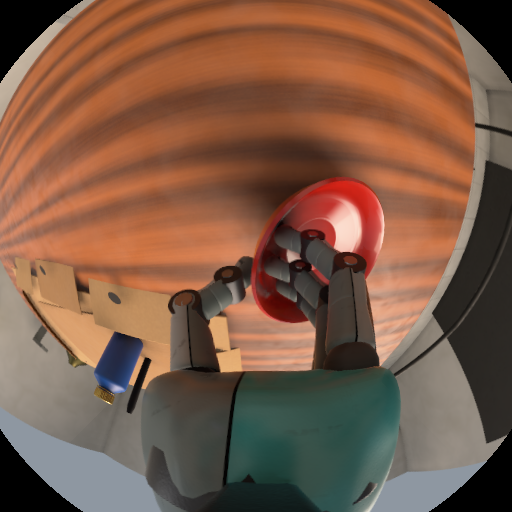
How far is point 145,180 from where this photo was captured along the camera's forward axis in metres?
0.13

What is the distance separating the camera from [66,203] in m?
0.14

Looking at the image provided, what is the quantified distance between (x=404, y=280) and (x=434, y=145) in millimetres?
163

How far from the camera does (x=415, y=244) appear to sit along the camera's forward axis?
0.15 m

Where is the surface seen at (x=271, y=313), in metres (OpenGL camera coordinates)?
(0.010, -0.038, -0.118)

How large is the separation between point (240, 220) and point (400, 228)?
0.520 feet

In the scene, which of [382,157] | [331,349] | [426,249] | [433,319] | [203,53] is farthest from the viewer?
[433,319]

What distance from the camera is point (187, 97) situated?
0.10 meters

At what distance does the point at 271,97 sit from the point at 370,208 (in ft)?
0.35

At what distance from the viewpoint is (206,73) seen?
87 mm

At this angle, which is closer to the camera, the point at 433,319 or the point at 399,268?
the point at 399,268

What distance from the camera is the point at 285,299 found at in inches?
5.48

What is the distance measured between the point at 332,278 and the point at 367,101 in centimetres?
14.3

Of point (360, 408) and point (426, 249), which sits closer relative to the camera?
point (360, 408)

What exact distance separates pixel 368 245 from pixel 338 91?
0.12 meters

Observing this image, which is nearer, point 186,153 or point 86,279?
point 186,153

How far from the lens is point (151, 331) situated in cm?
21.2

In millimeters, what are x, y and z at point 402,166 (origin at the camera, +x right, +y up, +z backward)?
(129, 79, -115)

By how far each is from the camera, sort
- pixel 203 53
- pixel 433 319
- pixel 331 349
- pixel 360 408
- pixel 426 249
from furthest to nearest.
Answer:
pixel 433 319, pixel 426 249, pixel 203 53, pixel 331 349, pixel 360 408

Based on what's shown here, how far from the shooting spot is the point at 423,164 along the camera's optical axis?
109 millimetres

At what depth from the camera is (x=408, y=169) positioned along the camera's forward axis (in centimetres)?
11.5

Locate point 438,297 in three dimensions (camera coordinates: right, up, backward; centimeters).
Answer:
(189.4, -43.1, -123.4)

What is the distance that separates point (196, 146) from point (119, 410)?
4135 mm
